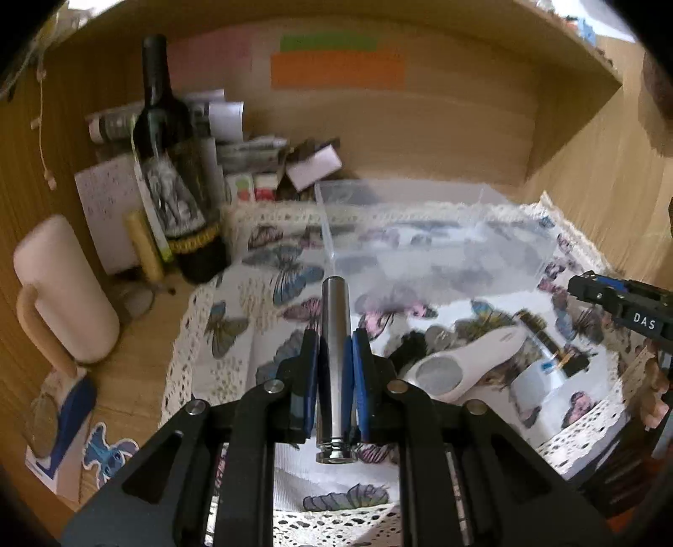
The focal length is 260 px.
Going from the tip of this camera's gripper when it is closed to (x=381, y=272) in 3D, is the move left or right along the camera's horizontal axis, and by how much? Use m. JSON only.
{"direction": "right", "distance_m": 0.037}

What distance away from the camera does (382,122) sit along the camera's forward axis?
1.205 ft

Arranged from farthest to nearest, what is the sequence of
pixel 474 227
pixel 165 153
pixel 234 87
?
pixel 474 227, pixel 234 87, pixel 165 153

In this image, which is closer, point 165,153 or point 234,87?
point 165,153

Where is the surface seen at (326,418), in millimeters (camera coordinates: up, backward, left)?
(-58, -90, 4)

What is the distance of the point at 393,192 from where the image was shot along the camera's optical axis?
13.11 inches

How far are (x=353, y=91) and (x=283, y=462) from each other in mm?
454

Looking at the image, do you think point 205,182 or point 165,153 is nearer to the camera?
point 165,153

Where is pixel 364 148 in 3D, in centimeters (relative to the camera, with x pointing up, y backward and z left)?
(20.5, -39.4, -4.7)

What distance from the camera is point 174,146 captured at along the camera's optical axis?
0.19 m

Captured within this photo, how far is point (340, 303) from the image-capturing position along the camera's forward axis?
0.455 ft

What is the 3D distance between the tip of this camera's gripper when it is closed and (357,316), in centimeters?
10.8

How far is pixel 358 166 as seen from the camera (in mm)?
413

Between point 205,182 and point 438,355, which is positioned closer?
point 438,355

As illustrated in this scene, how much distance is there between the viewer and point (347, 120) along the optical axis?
1.184ft

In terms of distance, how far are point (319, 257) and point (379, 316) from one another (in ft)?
0.36

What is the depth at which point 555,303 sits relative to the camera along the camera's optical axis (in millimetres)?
240

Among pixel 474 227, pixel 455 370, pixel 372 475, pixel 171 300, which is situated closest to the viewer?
pixel 372 475

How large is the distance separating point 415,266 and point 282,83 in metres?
0.33

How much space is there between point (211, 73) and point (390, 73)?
0.915 feet

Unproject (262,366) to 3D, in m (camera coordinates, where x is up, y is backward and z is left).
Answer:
(-0.076, -0.193, 0.060)

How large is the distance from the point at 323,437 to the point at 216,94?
0.31 meters

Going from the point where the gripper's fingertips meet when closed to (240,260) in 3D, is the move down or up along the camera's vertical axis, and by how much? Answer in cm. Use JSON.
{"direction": "up", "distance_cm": 4.8}

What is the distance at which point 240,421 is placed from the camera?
6.1 cm

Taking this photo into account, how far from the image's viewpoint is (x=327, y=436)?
85 millimetres

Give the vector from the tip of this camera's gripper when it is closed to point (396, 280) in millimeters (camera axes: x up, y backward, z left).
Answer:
(28, -86, -51)

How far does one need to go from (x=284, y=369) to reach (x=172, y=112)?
0.825 feet
